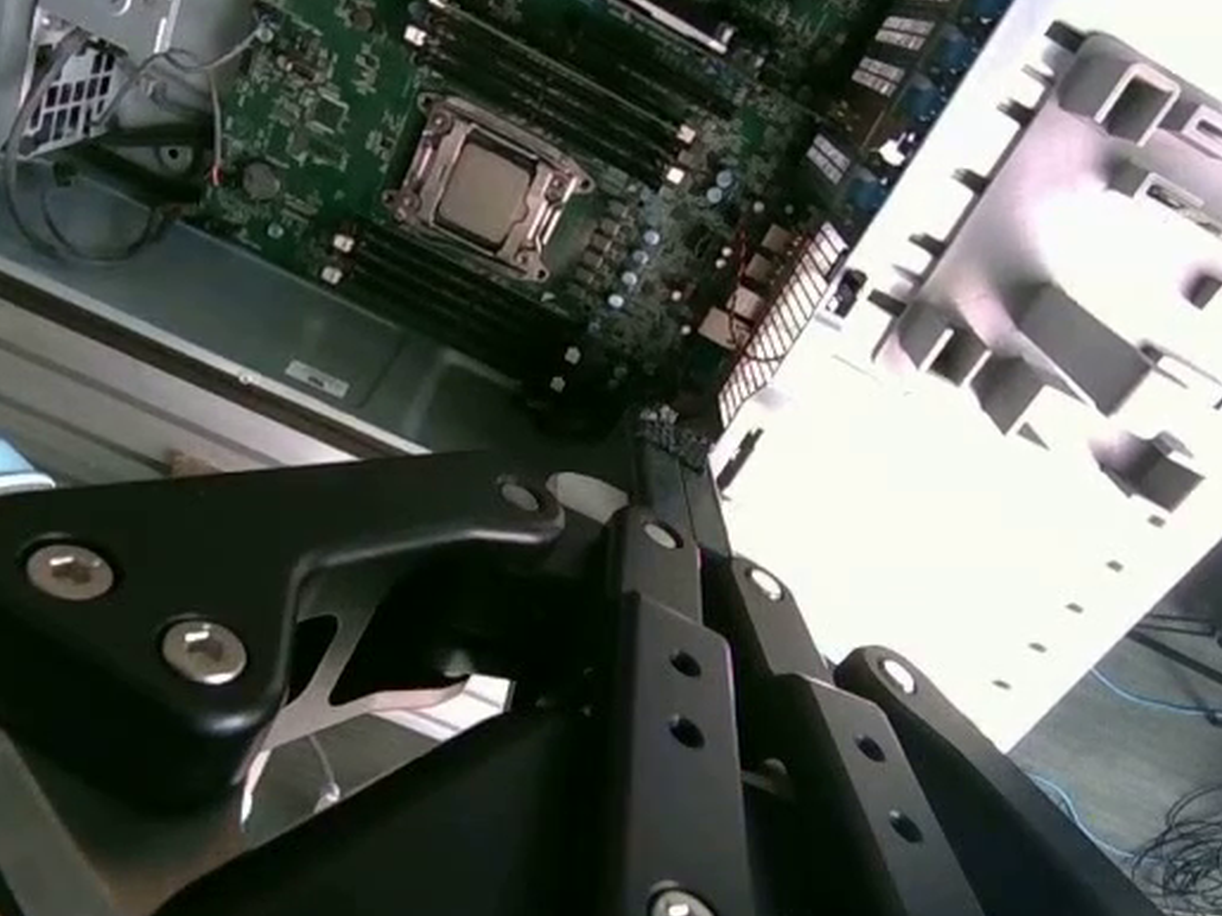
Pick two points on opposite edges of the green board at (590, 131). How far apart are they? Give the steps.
Actual size ~ 29.2 cm
Opposite edges: (253, 55), (792, 177)
Size in pixels = sqrt((792 - 253)**2 + (177 - 55)**2) = 553 px
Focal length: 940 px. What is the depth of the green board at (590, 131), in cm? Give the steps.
Depth = focal length * actual size / size in pixels = 940 * 29.2 / 553 = 49.6 cm
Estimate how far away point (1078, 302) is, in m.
0.55
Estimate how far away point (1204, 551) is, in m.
0.64
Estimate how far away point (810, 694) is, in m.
0.10
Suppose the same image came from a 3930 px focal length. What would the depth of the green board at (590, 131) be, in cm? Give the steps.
Depth = focal length * actual size / size in pixels = 3930 * 29.2 / 553 = 207.5 cm
